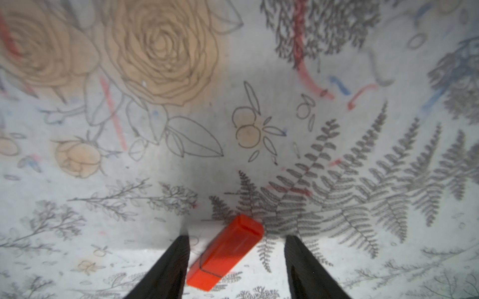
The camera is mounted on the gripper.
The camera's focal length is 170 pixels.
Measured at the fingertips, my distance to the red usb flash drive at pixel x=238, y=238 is 1.0 centimeters.
